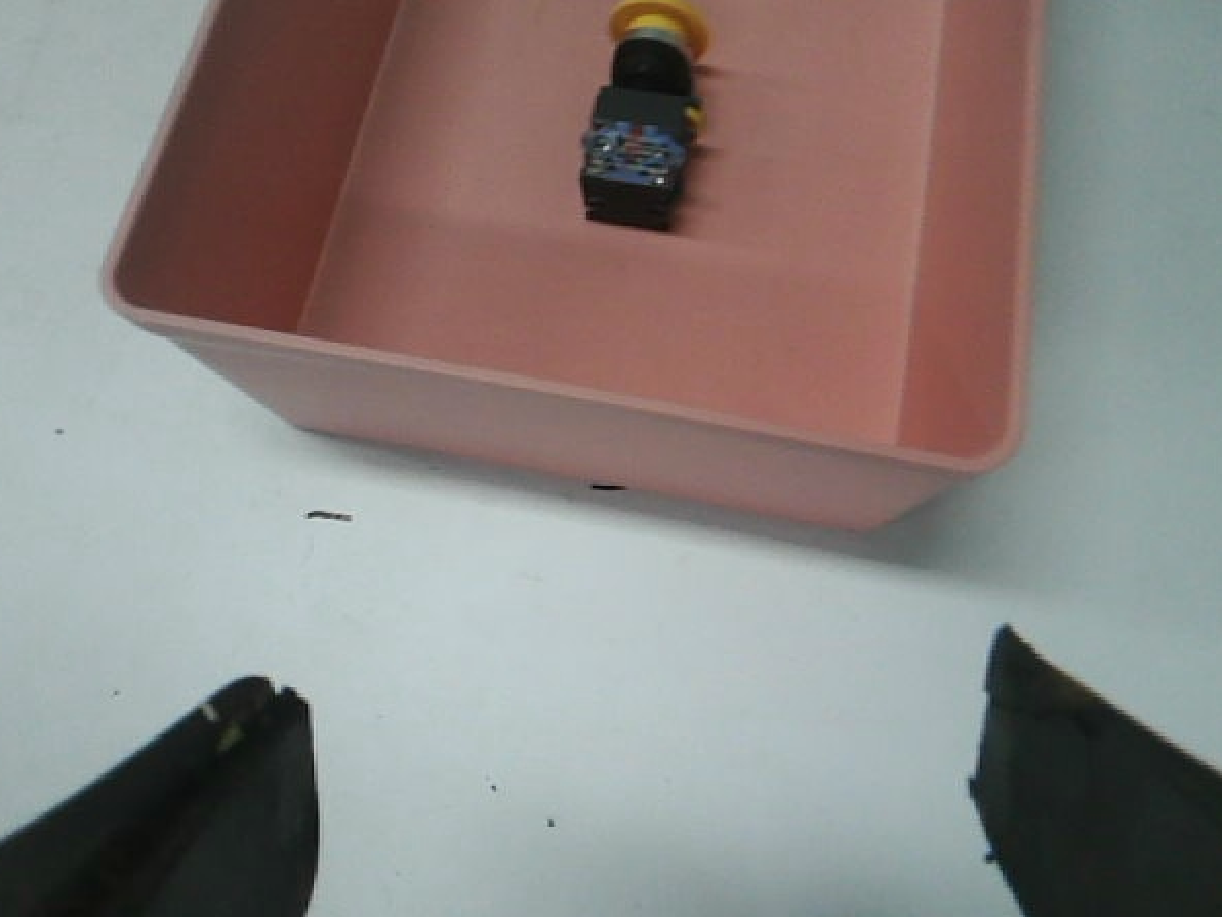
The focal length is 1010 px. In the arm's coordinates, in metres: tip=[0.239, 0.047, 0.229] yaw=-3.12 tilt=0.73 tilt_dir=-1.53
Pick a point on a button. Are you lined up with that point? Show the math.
Button: pixel (644, 126)
Spot straight below the gripper: (654, 821)
Offset right in the picture: about 0.002 m
Offset up in the picture: about 0.232 m
Picture right, in the arm's axes = (cos(yaw), sin(yaw)) = (cos(-3.12), sin(-3.12)) = (-1.000, -0.022)
Picture up, in the arm's axes = (-sin(yaw), cos(yaw)) = (0.022, -1.000)
Move = offset right * picture right + offset up * picture up = 0.002 * (-1.000, -0.022) + 0.232 * (0.022, -1.000) = (0.003, -0.232) m
New position = tip + move = (0.239, 0.047) + (0.003, -0.232) = (0.242, -0.185) m
Length of the move = sqrt(0.003^2 + (-0.232)^2) = 0.232 m
Lined up (within 0.02 m)? 0.232 >= 0.02, so no
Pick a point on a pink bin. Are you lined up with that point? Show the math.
Pink bin: pixel (587, 419)
Spot straight below the gripper: (654, 821)
Offset right in the picture: about -0.016 m
Offset up in the picture: about 0.099 m
Picture right, in the arm's axes = (cos(yaw), sin(yaw)) = (cos(-3.12), sin(-3.12)) = (-1.000, -0.022)
Picture up, in the arm's axes = (-sin(yaw), cos(yaw)) = (0.022, -1.000)
Move = offset right * picture right + offset up * picture up = -0.016 * (-1.000, -0.022) + 0.099 * (0.022, -1.000) = (0.018, -0.099) m
New position = tip + move = (0.239, 0.047) + (0.018, -0.099) = (0.257, -0.052) m
Length of the move = sqrt(0.018^2 + (-0.099)^2) = 0.101 m
Lined up (within 0.02 m)? 0.101 >= 0.02, so no
